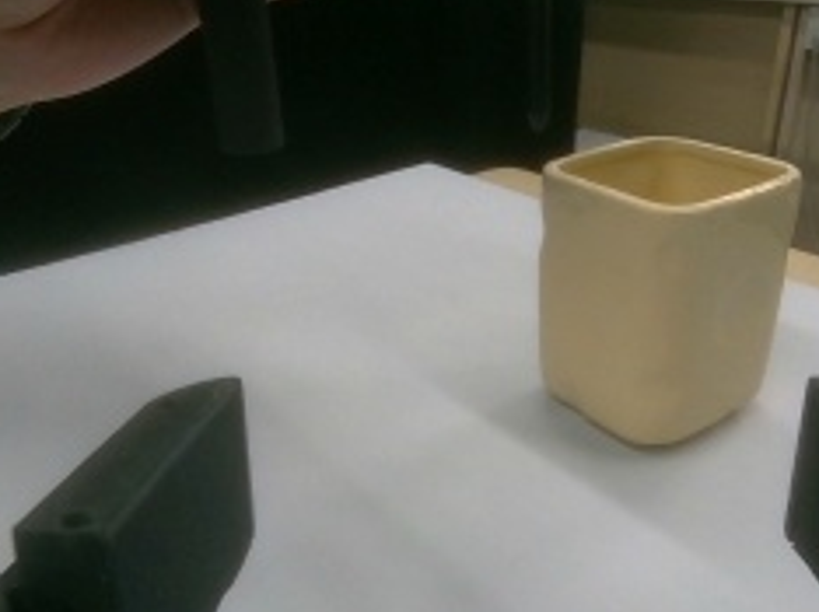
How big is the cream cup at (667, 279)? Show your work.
True size ~ 14.0 cm
Edge pixels: (660, 446), (674, 139)
Size in pixels = sqrt((674 - 660)**2 + (446 - 139)**2) = 307 px
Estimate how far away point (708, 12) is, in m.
1.599
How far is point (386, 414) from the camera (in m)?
0.361
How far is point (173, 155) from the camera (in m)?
0.943
